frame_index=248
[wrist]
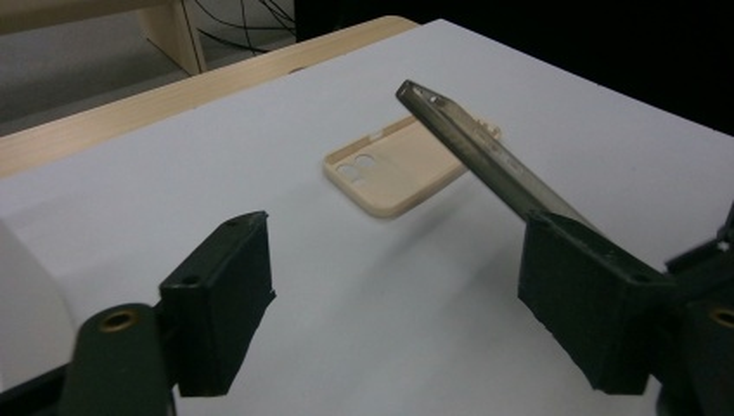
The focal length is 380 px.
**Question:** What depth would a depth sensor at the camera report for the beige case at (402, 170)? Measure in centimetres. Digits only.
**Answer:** 33.0

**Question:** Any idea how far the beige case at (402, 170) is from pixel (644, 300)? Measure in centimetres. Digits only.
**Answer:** 26.8

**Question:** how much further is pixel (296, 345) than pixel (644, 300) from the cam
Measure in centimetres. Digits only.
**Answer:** 15.2

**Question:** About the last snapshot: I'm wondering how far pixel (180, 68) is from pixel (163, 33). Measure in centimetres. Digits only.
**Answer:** 16.0

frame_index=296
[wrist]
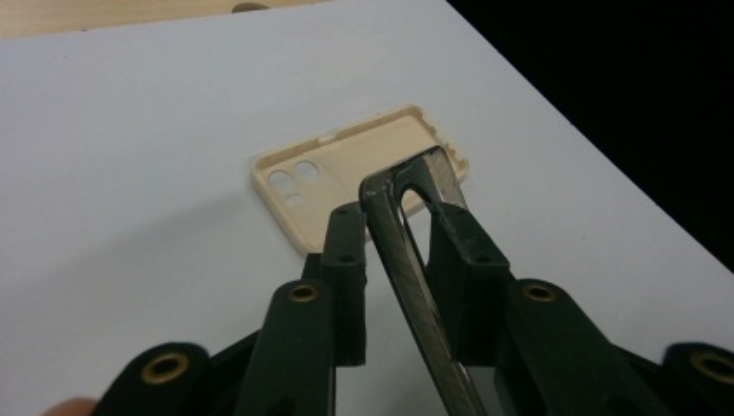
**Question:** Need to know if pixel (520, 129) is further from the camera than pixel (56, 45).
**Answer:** yes

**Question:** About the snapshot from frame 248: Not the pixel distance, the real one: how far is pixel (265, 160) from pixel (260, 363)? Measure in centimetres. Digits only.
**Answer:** 17.7

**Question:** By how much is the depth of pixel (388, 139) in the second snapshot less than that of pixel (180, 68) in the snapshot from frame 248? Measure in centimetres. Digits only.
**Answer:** 141.1

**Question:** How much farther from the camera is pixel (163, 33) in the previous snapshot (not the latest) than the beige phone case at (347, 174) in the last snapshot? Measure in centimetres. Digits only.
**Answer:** 140.5

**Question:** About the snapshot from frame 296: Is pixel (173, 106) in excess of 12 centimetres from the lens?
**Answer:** yes

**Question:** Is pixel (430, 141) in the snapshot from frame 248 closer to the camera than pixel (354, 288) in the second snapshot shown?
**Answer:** no

